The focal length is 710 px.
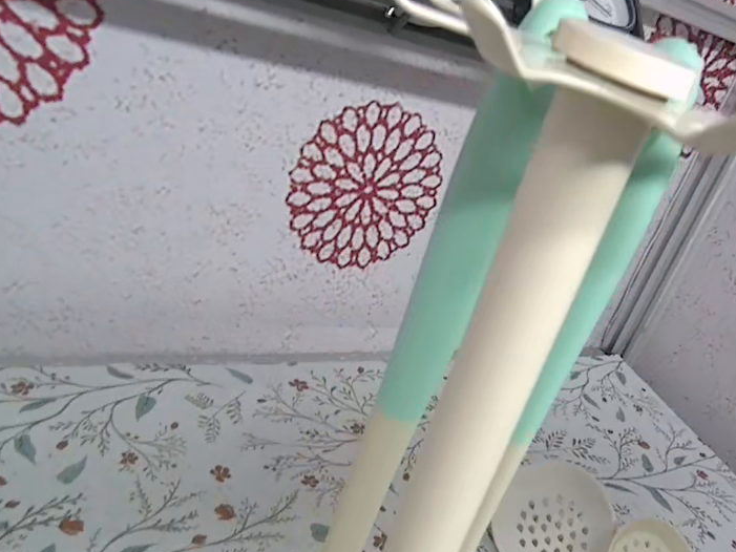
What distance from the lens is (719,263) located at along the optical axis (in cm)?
87.1

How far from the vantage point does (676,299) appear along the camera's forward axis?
0.924m

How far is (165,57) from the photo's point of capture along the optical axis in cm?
58.7

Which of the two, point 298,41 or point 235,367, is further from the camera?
point 235,367

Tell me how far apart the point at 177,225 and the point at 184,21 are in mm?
160

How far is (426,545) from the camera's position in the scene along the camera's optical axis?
15.1 centimetres

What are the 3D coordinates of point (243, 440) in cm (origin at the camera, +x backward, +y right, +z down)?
(-60.6, -10.4, 13.4)

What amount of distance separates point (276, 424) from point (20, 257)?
0.787ft

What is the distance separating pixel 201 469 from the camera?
0.565 meters

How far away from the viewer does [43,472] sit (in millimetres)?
527

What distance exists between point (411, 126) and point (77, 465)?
1.320 ft

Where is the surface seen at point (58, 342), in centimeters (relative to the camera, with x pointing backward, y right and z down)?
(-66.3, -27.1, 6.1)

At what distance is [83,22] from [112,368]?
259 mm

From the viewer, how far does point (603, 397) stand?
82.2 centimetres

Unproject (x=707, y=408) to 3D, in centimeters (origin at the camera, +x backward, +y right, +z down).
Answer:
(-87.3, 44.9, 16.5)

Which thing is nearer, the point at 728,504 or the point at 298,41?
the point at 298,41

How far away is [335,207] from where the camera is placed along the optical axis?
711 mm

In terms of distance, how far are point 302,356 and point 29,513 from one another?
307 millimetres

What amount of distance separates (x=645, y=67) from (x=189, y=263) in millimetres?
605

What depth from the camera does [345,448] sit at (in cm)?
62.9
